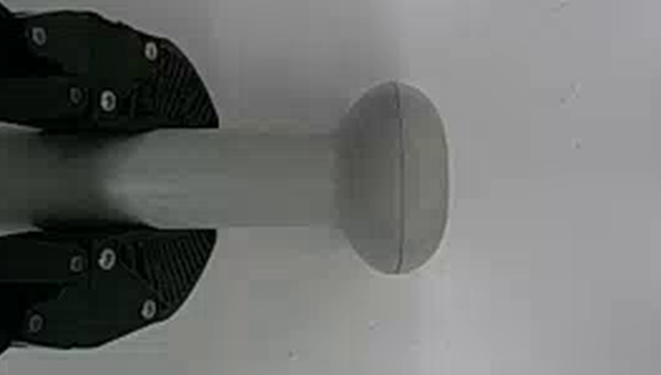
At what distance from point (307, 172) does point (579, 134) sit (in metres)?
0.214

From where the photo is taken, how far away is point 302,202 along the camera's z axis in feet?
0.629

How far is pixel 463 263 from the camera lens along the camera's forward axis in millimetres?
280

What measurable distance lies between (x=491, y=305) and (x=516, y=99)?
0.385ft

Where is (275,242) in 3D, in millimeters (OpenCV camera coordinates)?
(-22, 23, 234)

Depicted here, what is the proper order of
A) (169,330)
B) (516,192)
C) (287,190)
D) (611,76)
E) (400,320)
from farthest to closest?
(611,76), (516,192), (400,320), (169,330), (287,190)

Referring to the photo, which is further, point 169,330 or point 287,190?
point 169,330

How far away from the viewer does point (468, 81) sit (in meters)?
0.288

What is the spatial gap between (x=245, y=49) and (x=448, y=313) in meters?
0.160

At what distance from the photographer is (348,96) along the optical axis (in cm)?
25.4

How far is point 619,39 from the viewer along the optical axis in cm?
35.1

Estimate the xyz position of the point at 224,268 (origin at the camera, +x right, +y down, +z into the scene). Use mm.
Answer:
(-41, 32, 224)

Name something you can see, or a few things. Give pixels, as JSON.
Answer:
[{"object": "pale scanner", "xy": [393, 179]}]

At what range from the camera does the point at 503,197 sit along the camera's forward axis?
0.295 meters

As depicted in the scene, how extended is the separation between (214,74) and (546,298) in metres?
0.219

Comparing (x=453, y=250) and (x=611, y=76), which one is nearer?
(x=453, y=250)

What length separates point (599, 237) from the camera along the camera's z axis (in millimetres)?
331

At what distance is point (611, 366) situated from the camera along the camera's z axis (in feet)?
1.082
